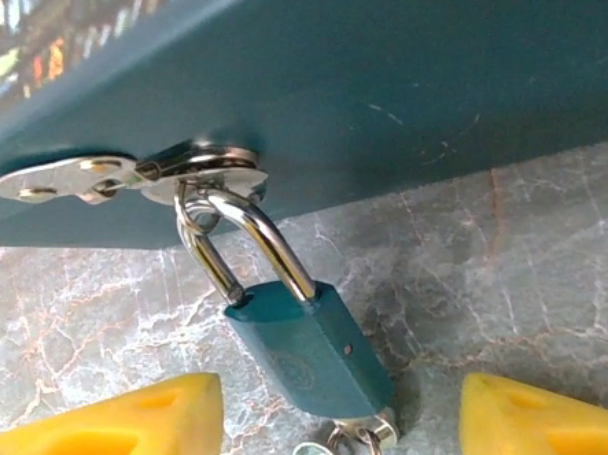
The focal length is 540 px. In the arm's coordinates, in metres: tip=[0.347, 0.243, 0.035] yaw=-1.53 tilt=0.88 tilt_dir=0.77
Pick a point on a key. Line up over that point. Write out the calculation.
Key: pixel (379, 426)
Spot straight below the gripper: (347, 397)
Gap right in the picture ≈ -0.003 m
Gap up in the picture ≈ -0.009 m
Picture right, in the arm's axes = (cos(yaw), sin(yaw)) = (cos(-1.53), sin(-1.53)) = (0.041, -0.999)
Picture up, in the arm's axes = (-sin(yaw), cos(yaw)) = (0.999, 0.041)
Move = gap right × picture right + gap up × picture up = -0.003 × (0.041, -0.999) + (-0.009) × (0.999, 0.041) = (-0.009, 0.003) m
Target = tip + move = (0.347, 0.243) + (-0.009, 0.003) = (0.338, 0.246) m
Length of the move = √((-0.009)² + 0.003²) = 0.009 m
Lined up before the move (within 0.02 m)? 0.009 < 0.02, so yes
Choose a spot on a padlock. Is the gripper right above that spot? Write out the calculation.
Padlock: pixel (308, 352)
Spot straight below the gripper: (347, 397)
Gap right in the picture ≈ -0.003 m
Gap up in the picture ≈ 0.008 m
Picture right, in the arm's axes = (cos(yaw), sin(yaw)) = (cos(-1.53), sin(-1.53)) = (0.041, -0.999)
Picture up, in the arm's axes = (-sin(yaw), cos(yaw)) = (0.999, 0.041)
Move = gap right × picture right + gap up × picture up = -0.003 × (0.041, -0.999) + 0.008 × (0.999, 0.041) = (0.008, 0.003) m
Target = tip + move = (0.347, 0.243) + (0.008, 0.003) = (0.355, 0.246) m
Length of the move = √(0.008² + 0.003²) = 0.009 m
Lined up (within 0.02 m)? 0.009 < 0.02, so yes
